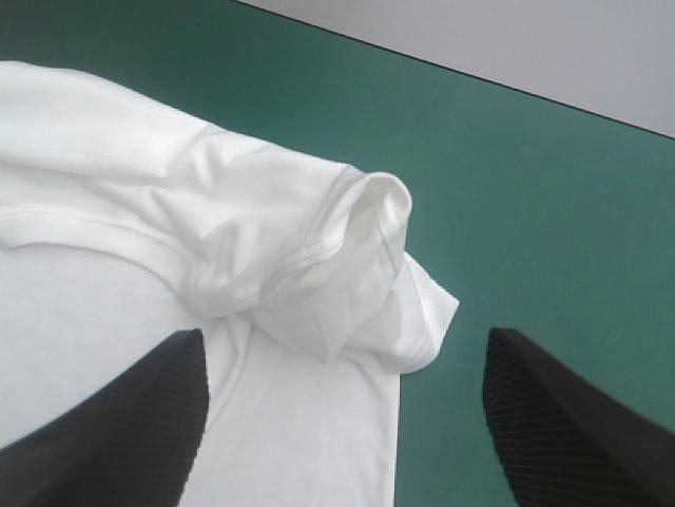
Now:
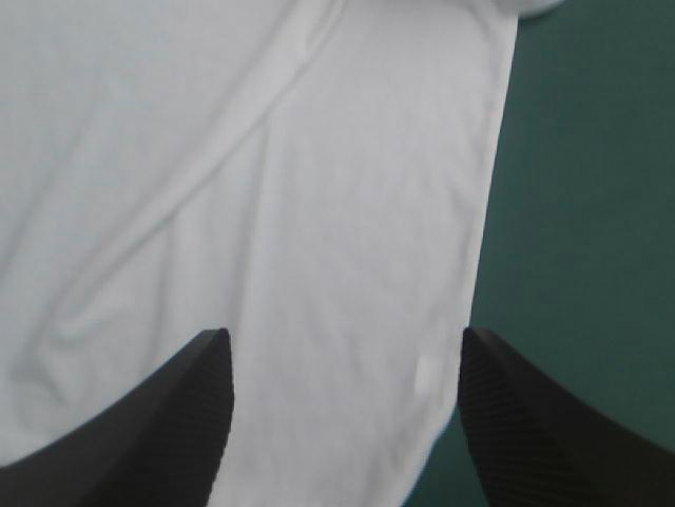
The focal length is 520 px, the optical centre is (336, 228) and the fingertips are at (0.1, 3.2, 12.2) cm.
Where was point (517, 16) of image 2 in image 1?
[398, 372]
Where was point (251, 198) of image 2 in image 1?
out of view
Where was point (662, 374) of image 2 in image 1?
out of view
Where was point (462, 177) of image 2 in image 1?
out of view
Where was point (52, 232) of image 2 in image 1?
out of view
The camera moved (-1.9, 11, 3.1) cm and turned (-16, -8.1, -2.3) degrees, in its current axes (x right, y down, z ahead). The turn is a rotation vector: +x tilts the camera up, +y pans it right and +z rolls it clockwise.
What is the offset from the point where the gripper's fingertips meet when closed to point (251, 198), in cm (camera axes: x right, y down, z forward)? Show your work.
In image 1: out of view, so can't triangulate
Estimated depth ≈ 29.8 cm
Right of the camera = (x - centre x) × depth / focal length = (251 - 336) × 29.8 / 520 = -4.9 cm
Down from the camera = (y - centre y) × depth / focal length = (198 - 228) × 29.8 / 520 = -1.7 cm
Offset = (right, down, depth) - fingertips = (-4.9, -1.7, 29.8) - (0.1, 3.2, 12.2) = (-5.0, -4.9, 17.6) cm
Would the fingertips close on that exact spot? no
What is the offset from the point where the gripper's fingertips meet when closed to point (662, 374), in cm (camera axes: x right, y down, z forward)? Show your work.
In image 1: out of view, so can't triangulate
Estimated depth ≈ 28.9 cm
Right of the camera ≈ 17.9 cm
Down from the camera ≈ 8.0 cm
Offset = (right, down, depth) - fingertips = (17.9, 8.0, 28.9) - (0.1, 3.2, 12.2) = (17.8, 4.8, 16.7) cm
Would the fingertips close on that exact spot? no
